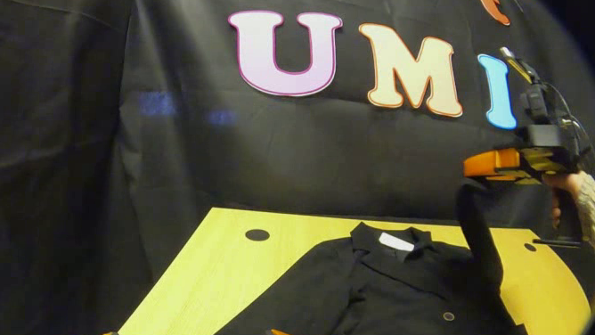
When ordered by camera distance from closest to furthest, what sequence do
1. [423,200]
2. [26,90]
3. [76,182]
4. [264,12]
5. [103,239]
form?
1. [26,90]
2. [76,182]
3. [103,239]
4. [264,12]
5. [423,200]

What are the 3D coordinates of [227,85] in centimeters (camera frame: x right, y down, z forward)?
(-17.7, -25.8, 73.5)

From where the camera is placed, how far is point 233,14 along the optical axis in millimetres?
705

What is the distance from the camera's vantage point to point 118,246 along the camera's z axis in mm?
669

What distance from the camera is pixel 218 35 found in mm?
713

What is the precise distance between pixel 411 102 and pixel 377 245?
19.07 inches

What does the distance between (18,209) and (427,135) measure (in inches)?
40.48

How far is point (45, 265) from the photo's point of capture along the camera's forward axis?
1.176 feet

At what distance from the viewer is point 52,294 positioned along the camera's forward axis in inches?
14.15

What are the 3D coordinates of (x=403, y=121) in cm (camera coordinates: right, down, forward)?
(32.4, -15.6, 78.8)

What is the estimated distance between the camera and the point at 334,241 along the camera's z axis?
22.14 inches

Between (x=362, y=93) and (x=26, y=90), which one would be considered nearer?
(x=26, y=90)

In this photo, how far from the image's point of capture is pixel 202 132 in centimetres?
76.7

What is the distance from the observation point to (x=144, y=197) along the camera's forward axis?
755 mm

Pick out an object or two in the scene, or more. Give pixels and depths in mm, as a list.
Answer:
- yellow wooden table [205, 279]: 374 mm
- black buttoned jacket [411, 306]: 369 mm

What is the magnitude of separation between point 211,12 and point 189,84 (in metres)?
0.272

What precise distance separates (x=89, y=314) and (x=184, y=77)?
31.74 inches

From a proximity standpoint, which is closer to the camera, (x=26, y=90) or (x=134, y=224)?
(x=26, y=90)
